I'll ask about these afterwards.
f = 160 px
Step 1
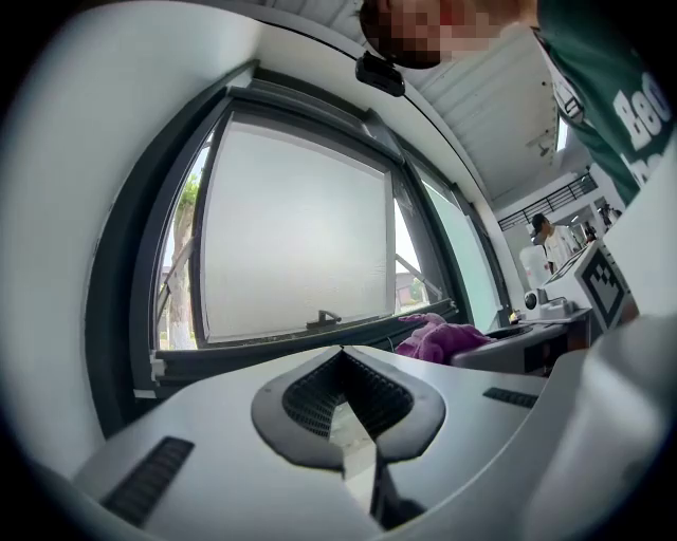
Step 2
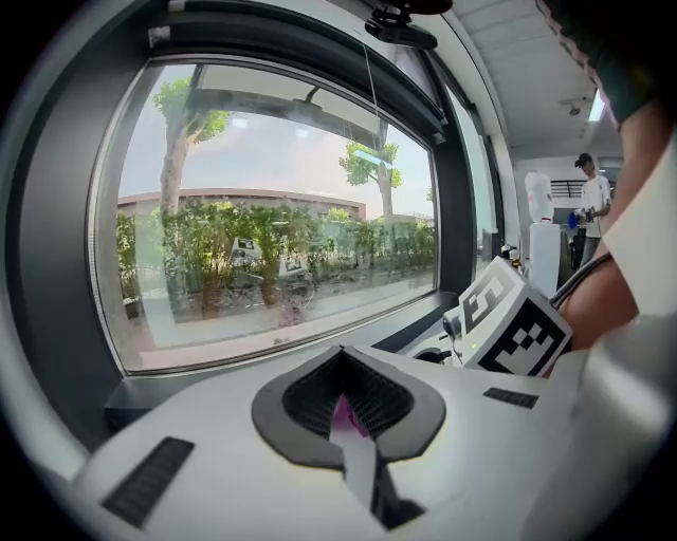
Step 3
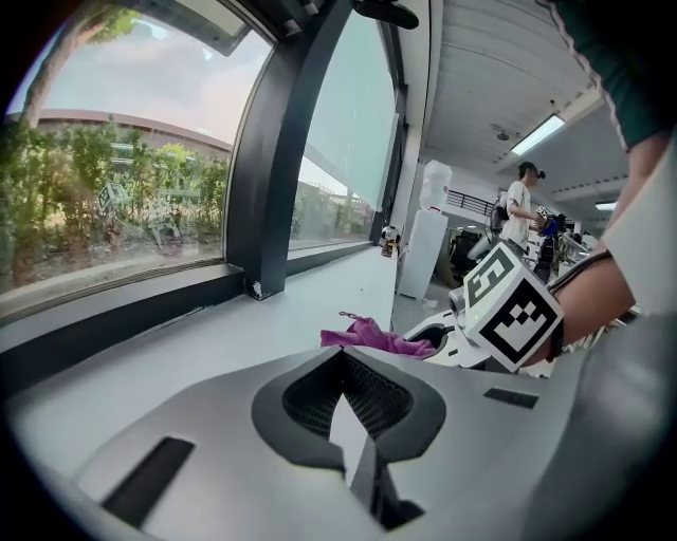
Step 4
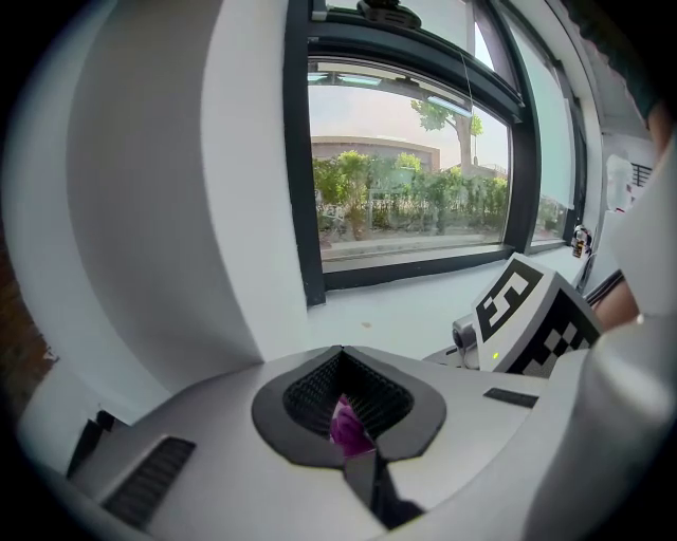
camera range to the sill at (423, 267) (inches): 16.8
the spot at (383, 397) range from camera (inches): 2.5
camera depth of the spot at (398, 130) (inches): 14.0
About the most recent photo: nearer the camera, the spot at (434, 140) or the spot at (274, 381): spot at (274, 381)
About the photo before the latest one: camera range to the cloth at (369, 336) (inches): 7.2
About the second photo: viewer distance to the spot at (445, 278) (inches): 20.9
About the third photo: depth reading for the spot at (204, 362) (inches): 5.4
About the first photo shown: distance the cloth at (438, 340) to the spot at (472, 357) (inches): 1.1
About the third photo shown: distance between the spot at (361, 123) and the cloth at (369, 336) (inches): 43.0
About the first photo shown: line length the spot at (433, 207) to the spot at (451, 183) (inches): 77.7
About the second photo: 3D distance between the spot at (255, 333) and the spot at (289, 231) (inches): 7.4
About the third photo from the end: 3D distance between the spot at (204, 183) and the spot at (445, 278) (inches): 28.1
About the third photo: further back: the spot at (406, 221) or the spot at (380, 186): spot at (406, 221)
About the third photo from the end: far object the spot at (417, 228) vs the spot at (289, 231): spot at (417, 228)
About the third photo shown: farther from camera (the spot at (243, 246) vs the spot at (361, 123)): spot at (361, 123)
